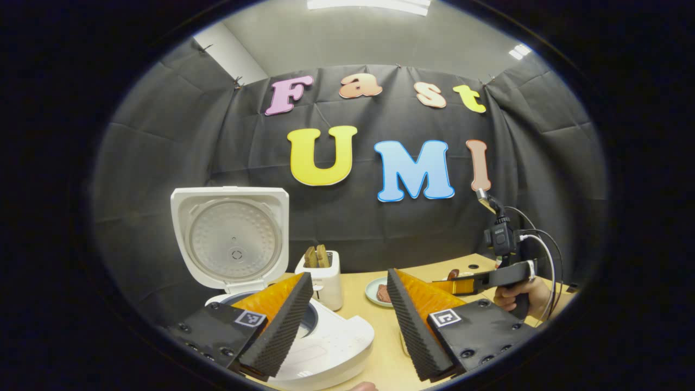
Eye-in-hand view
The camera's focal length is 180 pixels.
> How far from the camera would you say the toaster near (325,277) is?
It's about 17.9 inches away.
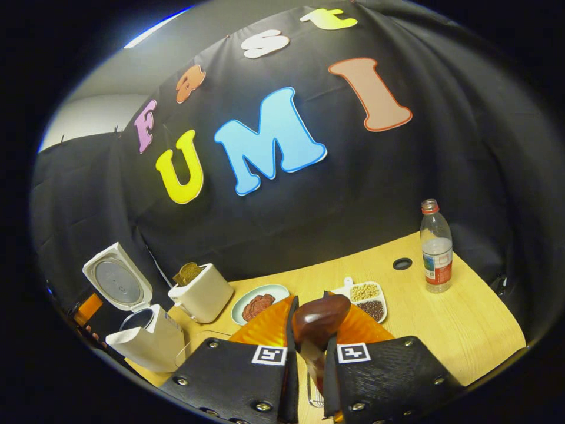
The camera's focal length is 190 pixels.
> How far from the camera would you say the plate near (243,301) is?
It's about 22.6 inches away.
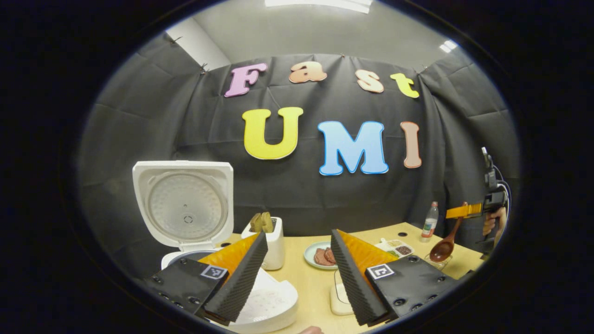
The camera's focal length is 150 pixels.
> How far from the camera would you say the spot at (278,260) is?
It's about 17.8 inches away.
